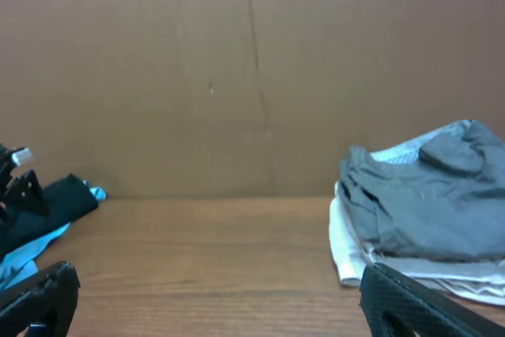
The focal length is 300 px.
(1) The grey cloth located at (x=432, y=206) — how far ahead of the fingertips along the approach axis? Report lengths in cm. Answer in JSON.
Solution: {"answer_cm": 28}
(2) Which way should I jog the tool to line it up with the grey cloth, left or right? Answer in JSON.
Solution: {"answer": "right"}
